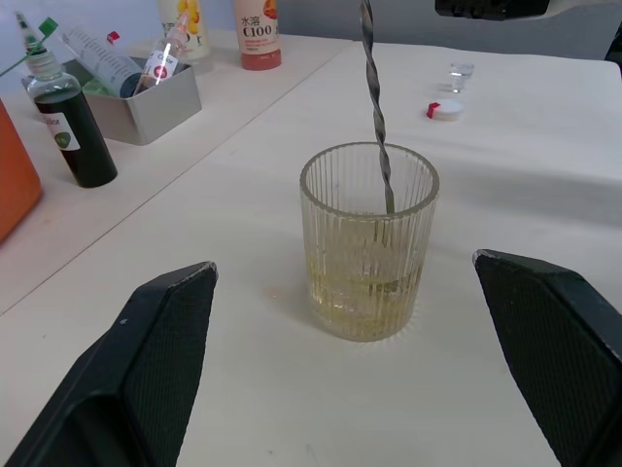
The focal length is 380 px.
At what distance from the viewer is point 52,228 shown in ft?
1.063

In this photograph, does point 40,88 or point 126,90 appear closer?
point 40,88

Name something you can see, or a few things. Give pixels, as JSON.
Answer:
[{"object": "long spoon", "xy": [373, 106]}]

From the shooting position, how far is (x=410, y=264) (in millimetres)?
197

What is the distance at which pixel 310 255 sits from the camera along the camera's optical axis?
8.07 inches

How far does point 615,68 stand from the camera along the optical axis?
1.662 ft

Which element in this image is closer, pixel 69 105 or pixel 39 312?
pixel 39 312

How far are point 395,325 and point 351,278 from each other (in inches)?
2.08

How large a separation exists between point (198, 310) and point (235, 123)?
1.312ft

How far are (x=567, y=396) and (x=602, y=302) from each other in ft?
0.059

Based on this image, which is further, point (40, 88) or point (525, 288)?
point (40, 88)

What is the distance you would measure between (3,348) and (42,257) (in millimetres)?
84

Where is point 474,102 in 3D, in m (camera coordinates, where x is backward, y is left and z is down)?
(-0.453, -0.197, -0.156)

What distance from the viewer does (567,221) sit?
0.290 metres

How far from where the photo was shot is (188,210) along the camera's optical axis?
331 millimetres

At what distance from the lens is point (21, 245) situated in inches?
12.20

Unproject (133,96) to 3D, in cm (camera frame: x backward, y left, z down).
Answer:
(-39.2, 18.3, -14.1)

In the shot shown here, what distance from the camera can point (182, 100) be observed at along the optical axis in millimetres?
451
